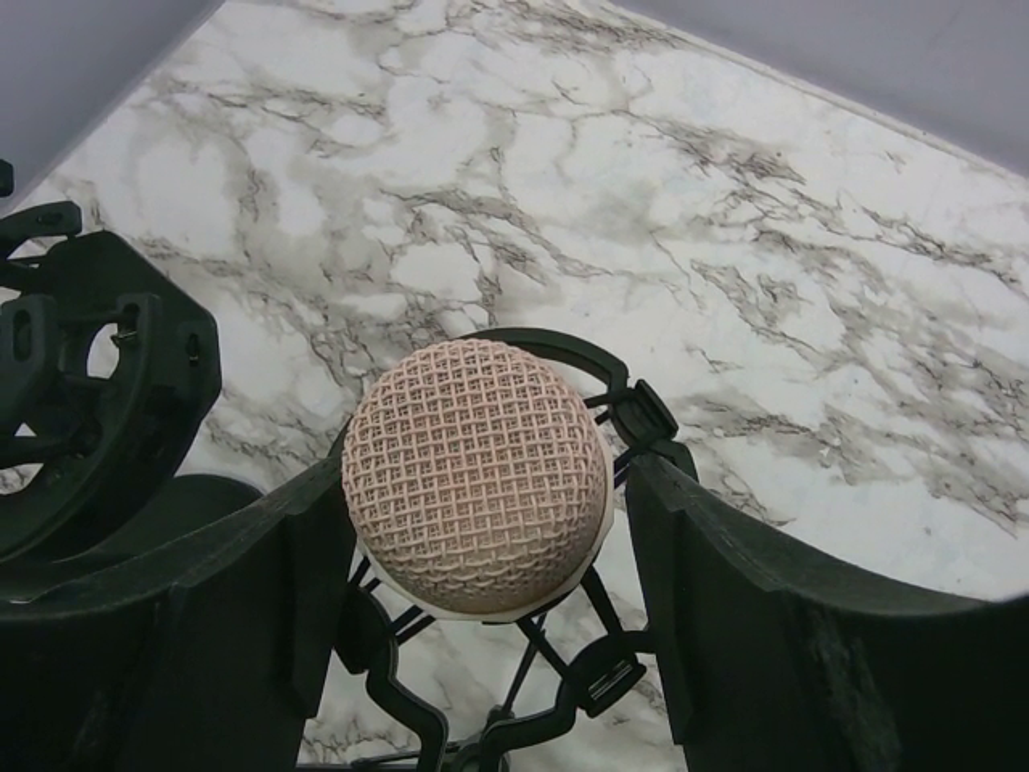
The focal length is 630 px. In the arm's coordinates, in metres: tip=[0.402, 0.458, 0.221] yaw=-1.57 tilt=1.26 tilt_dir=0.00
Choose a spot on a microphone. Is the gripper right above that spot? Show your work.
Microphone: at (479, 473)
Going straight down, the gripper lands at: (493, 472)
Offset right in the picture ≈ -0.001 m
Offset up in the picture ≈ -0.009 m
Picture right, in the arm's axes = (cos(yaw), sin(yaw)) = (cos(-1.57), sin(-1.57)) = (0.001, -1.000)
Picture up, in the arm's axes = (-sin(yaw), cos(yaw)) = (1.000, 0.001)
Move = offset right · picture right + offset up · picture up = -0.001 · (0.001, -1.000) + (-0.009) · (1.000, 0.001) = (-0.009, 0.001) m
Goal = tip + move = (0.402, 0.458) + (-0.009, 0.001) = (0.393, 0.459) m
Distance to move = √((-0.009)² + 0.001²) = 0.009 m
Lined up (within 0.02 m)? 0.009 < 0.02, so yes
